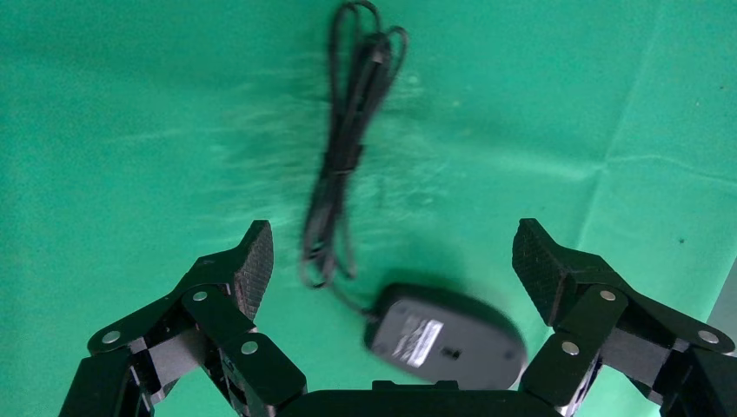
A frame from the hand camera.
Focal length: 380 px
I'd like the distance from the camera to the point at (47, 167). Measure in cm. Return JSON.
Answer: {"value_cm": 17.4}
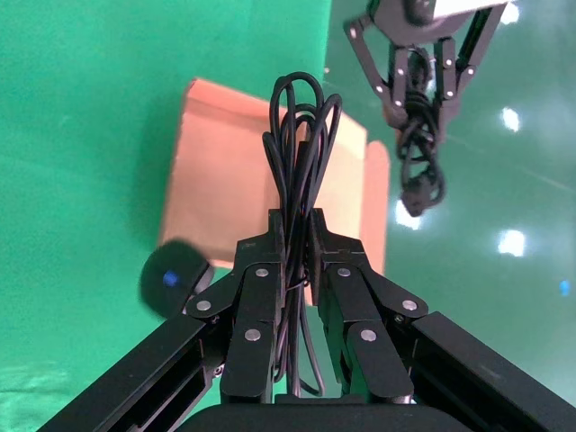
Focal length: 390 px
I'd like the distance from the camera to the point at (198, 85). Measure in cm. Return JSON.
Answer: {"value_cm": 52.7}
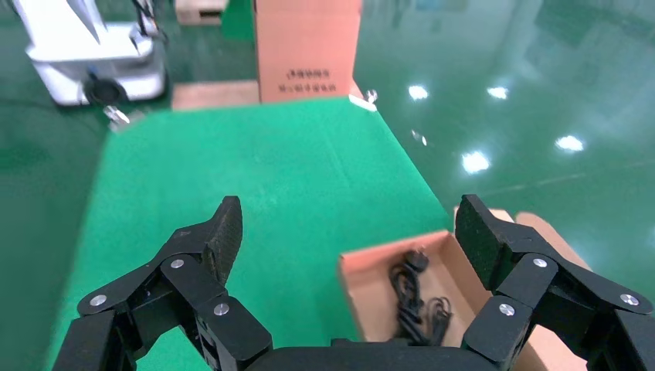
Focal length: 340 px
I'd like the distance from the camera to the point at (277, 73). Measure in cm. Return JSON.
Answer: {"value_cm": 139.3}
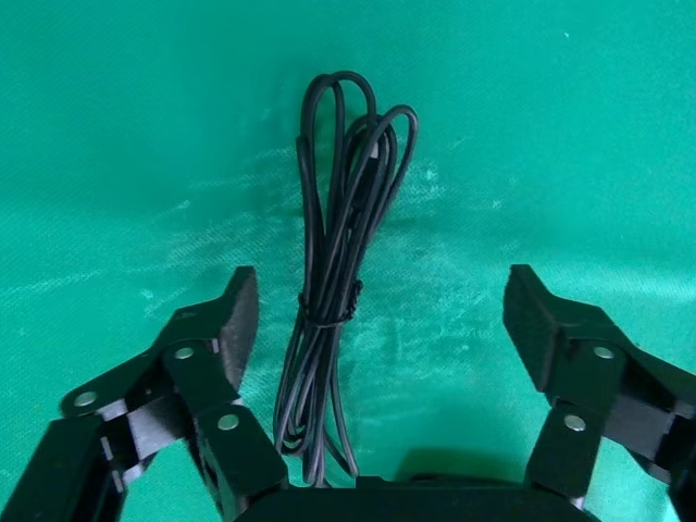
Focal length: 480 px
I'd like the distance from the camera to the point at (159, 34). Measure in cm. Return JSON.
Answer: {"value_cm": 16.0}
